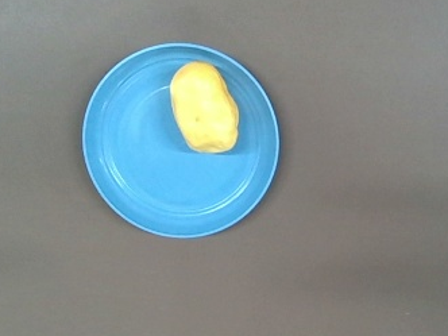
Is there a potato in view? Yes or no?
yes
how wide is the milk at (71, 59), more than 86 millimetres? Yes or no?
not found
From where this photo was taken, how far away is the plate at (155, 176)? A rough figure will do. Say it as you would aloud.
five hundred fifty-three millimetres
